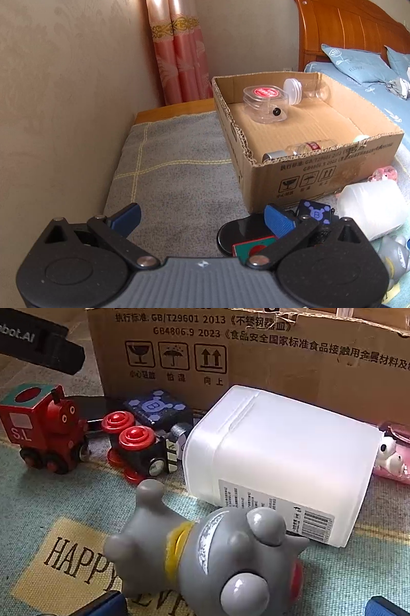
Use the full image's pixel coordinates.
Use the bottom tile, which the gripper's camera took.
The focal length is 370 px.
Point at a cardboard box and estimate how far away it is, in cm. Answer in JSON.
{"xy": [289, 345], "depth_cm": 18.9}
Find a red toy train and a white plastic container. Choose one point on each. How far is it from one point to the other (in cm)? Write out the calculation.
Red toy train: at (45, 427), depth ≈ 18.3 cm
White plastic container: at (279, 465), depth ≈ 15.5 cm
Difference in the image plane ≈ 13.1 cm
Depth difference = 18.3 - 15.5 = 2.8 cm
Straight-line distance = sqrt(difference in the image plane^2 + depth difference^2) = sqrt(13.1^2 + 2.8^2) = 13.4 cm
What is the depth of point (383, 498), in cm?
19.8
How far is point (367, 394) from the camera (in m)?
0.198
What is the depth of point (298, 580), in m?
0.139
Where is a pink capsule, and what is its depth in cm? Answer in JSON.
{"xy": [408, 459], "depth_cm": 19.1}
